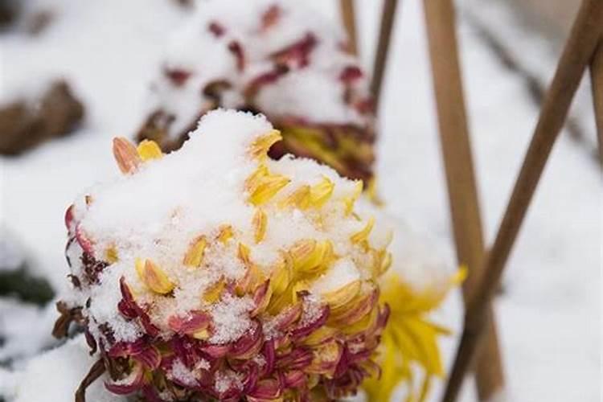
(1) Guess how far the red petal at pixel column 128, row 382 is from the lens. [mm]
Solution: Roughly 397mm.
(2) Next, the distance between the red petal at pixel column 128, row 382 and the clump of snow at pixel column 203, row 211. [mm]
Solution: Roughly 44mm.
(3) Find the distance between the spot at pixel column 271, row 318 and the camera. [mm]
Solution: Roughly 396mm.
